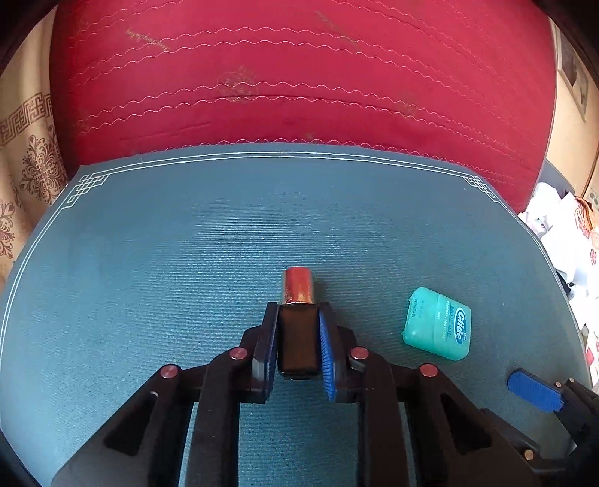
(1) Which is farther out, the small dark bottle at column 298, row 359 or the red mattress at column 394, row 100?
a: the small dark bottle b: the red mattress
Solution: b
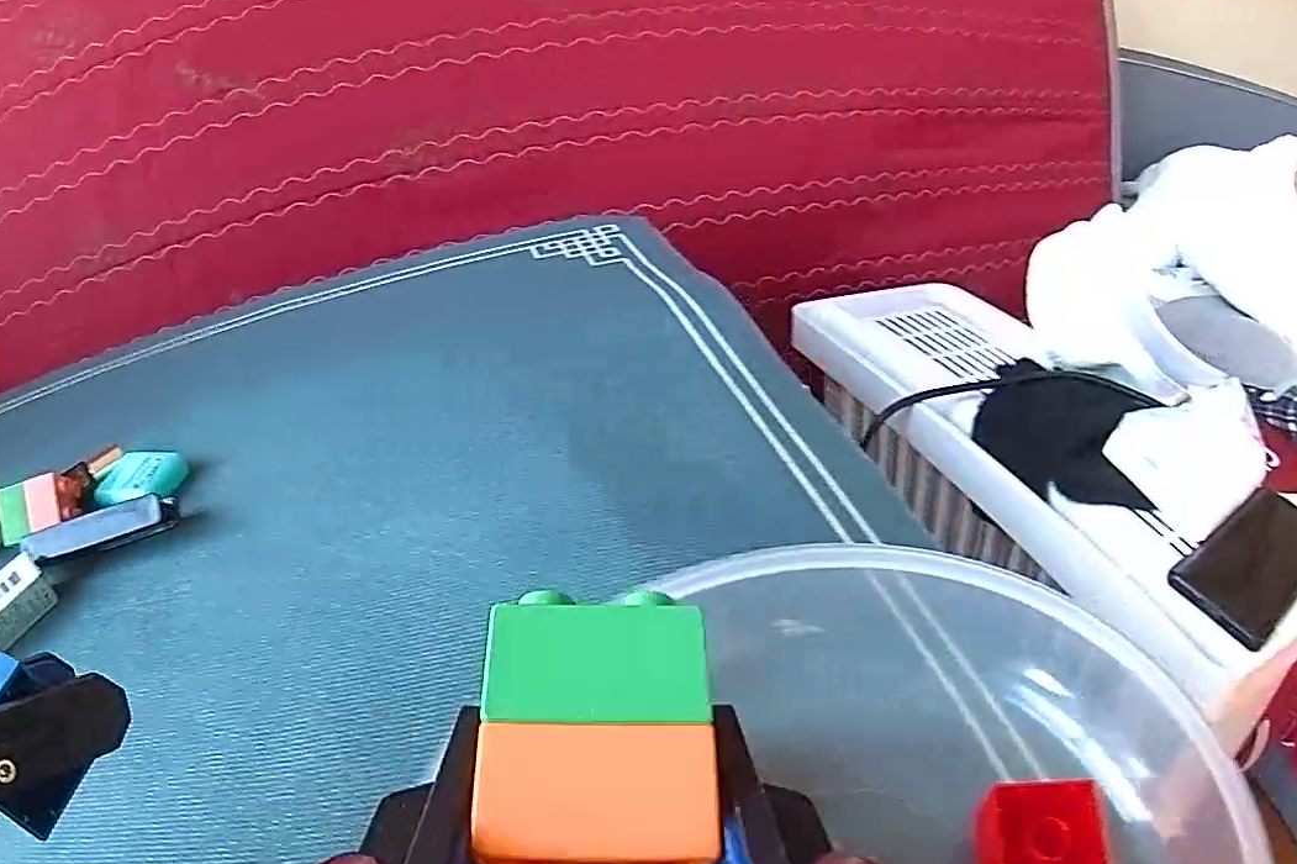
(2) Which is farther out, the white barcode box at column 0, row 614 or the orange block at column 576, row 809?
a: the orange block b: the white barcode box
Solution: b
